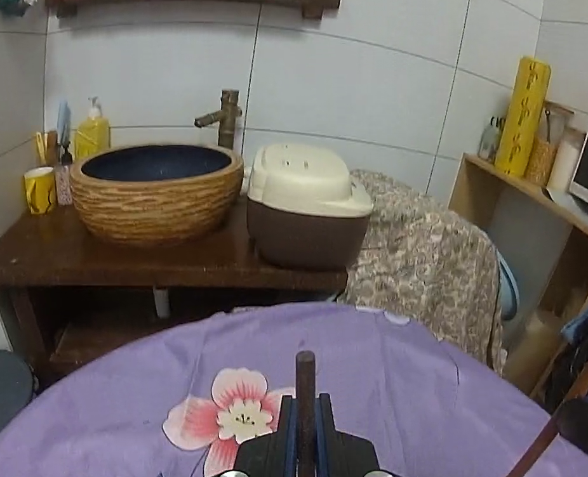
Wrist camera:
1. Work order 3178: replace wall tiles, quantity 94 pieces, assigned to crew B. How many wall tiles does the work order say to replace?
The work order says to replace 94 pieces.
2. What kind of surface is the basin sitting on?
The basin sits on a dark brown wooden counter.
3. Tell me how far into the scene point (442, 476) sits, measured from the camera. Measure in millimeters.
338
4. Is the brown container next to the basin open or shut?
The brown container is shut, with its lid on.
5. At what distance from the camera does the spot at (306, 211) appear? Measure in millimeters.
647
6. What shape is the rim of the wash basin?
The rim of the basin is round.
